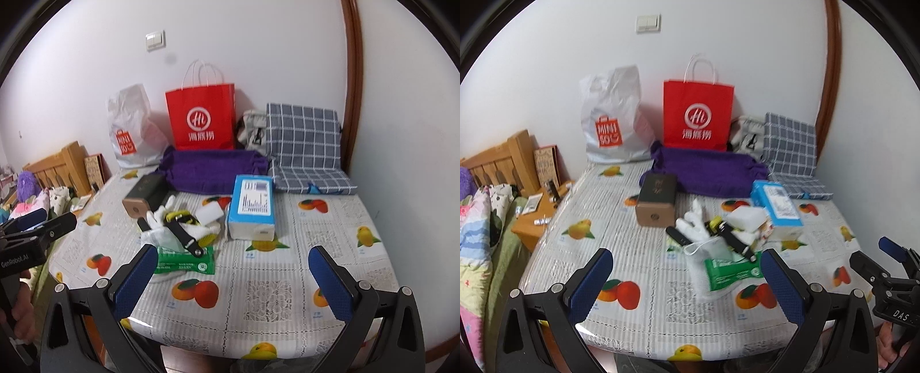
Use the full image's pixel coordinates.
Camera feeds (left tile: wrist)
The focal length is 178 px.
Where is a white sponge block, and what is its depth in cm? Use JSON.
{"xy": [208, 214], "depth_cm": 34.5}
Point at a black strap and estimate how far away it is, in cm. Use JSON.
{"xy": [184, 232], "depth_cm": 32.3}
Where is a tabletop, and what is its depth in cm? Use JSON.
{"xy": [287, 275], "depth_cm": 28.5}
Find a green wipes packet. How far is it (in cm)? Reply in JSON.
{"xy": [186, 259], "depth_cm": 30.6}
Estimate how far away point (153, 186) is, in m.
0.424
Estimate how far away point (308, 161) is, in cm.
54.9
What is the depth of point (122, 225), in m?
0.400
